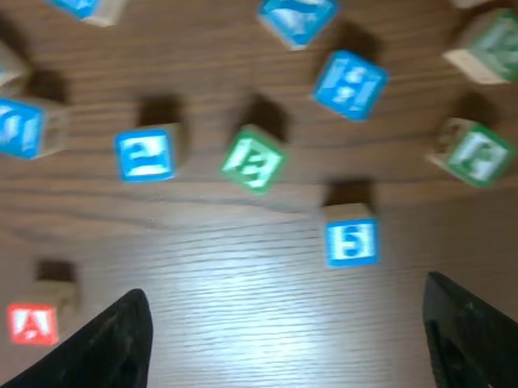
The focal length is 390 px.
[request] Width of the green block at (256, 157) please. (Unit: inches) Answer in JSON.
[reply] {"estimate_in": 1.2}
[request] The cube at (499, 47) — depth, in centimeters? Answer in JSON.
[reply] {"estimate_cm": 20.9}
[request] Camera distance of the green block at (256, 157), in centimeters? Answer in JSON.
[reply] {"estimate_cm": 22.4}
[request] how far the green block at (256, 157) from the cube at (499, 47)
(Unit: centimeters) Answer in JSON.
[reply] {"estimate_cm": 14.7}
